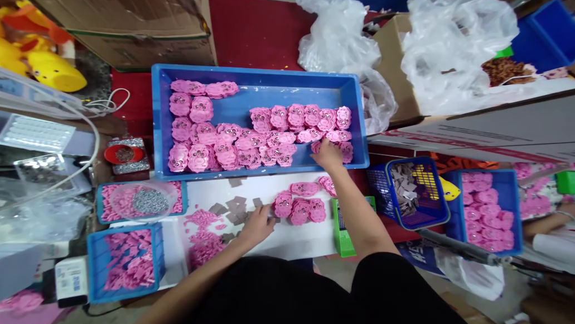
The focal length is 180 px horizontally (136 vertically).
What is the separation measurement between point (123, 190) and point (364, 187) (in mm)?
753

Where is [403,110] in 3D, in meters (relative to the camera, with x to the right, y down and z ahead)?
(0.370, -0.219, 0.578)

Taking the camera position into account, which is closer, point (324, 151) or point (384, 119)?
point (324, 151)

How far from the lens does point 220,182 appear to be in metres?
0.566

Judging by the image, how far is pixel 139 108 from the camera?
1.681 ft

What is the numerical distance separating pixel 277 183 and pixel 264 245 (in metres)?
0.260

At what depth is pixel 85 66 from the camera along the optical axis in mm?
459

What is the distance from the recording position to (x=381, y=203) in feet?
2.120

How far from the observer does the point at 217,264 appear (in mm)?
392

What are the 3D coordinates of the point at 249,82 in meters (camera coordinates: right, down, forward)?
(-0.123, -0.340, 0.552)

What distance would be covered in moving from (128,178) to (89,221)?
0.172 m

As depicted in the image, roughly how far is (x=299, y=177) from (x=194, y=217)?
36.5cm

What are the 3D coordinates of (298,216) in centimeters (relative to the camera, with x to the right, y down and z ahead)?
(3.3, 22.5, 58.9)

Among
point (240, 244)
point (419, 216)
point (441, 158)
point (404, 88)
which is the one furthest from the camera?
point (441, 158)

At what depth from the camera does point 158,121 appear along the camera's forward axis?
1.451 feet

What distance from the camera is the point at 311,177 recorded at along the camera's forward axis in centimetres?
63.2

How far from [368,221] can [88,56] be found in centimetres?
90.4

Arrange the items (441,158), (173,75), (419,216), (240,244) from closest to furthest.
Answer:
(240,244) < (173,75) < (419,216) < (441,158)

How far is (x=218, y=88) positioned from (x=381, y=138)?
0.548 meters

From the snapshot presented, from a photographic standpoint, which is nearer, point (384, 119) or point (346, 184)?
point (346, 184)

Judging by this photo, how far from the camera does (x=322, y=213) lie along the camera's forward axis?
60.2 centimetres

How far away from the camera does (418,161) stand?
0.612 meters

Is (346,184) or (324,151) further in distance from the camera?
(324,151)
